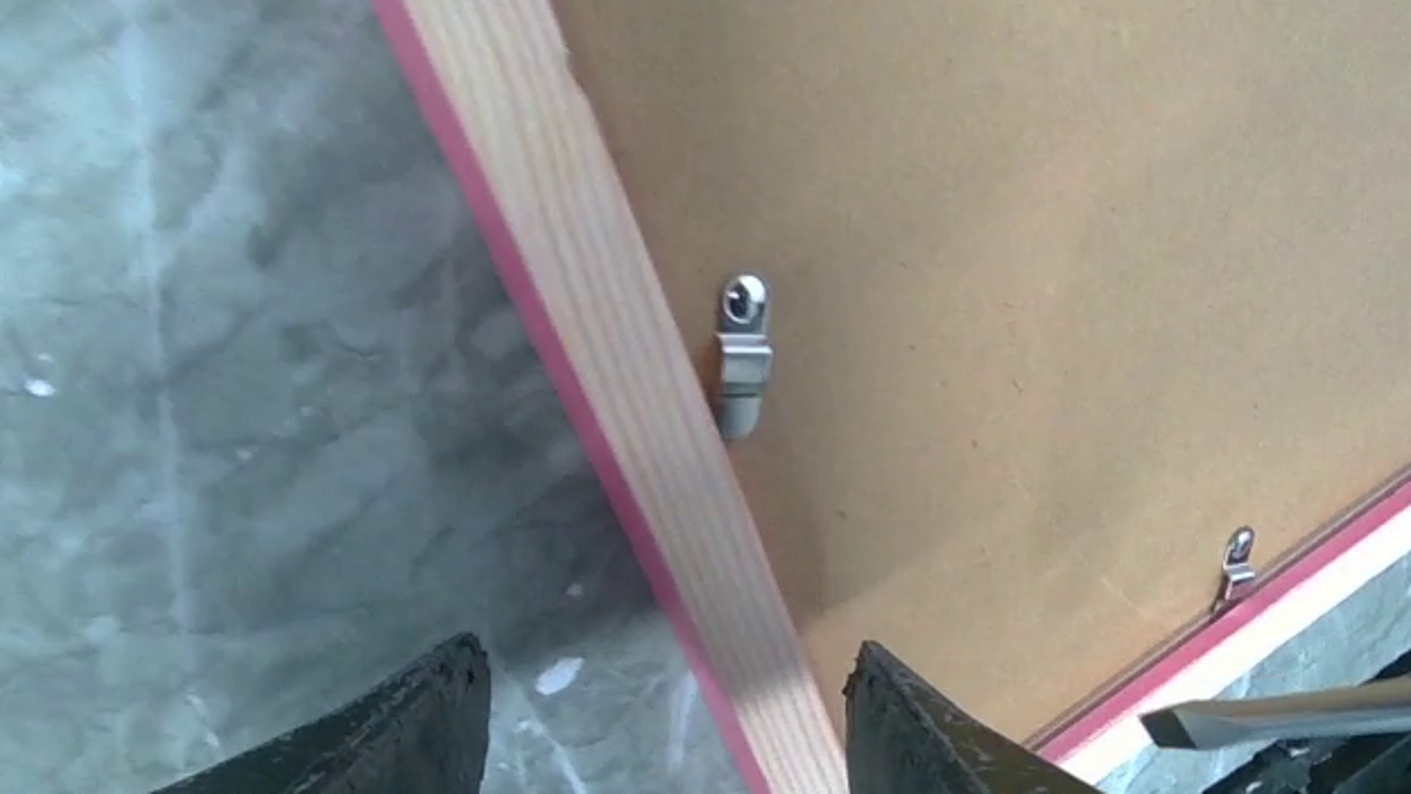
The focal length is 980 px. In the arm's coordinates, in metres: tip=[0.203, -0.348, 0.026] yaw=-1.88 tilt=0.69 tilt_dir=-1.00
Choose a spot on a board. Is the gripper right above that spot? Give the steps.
Board: at (1190, 245)
Going straight down, the gripper lands at: (626, 615)
Offset right in the image ~ 0.100 m
Offset up in the image ~ 0.057 m
Image right, in the arm's axes = (cos(yaw), sin(yaw)) = (cos(-1.88), sin(-1.88)) = (-0.304, -0.953)
Image up, in the arm's axes = (-sin(yaw), cos(yaw)) = (0.953, -0.304)
Move = offset right * image right + offset up * image up = 0.100 * (-0.304, -0.953) + 0.057 * (0.953, -0.304) = (0.024, -0.113) m
Goal = tip + move = (0.203, -0.348) + (0.024, -0.113) = (0.227, -0.461) m
Length of the move = sqrt(0.024**2 + (-0.113)**2) = 0.116 m
Lined up (within 0.02 m)? 0.116 >= 0.02, so no
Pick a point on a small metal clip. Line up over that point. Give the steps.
Small metal clip: at (745, 295)
Going straight down, the gripper lands at: (626, 615)
Offset right in the image ~ 0.012 m
Offset up in the image ~ 0.053 m
Image right, in the arm's axes = (cos(yaw), sin(yaw)) = (cos(-1.88), sin(-1.88)) = (-0.304, -0.953)
Image up, in the arm's axes = (-sin(yaw), cos(yaw)) = (0.953, -0.304)
Move = offset right * image right + offset up * image up = 0.012 * (-0.304, -0.953) + 0.053 * (0.953, -0.304) = (0.047, -0.028) m
Goal = tip + move = (0.203, -0.348) + (0.047, -0.028) = (0.250, -0.376) m
Length of the move = sqrt(0.047**2 + (-0.028)**2) = 0.055 m
Already lined up (within 0.02 m)? 0.055 >= 0.02, so no
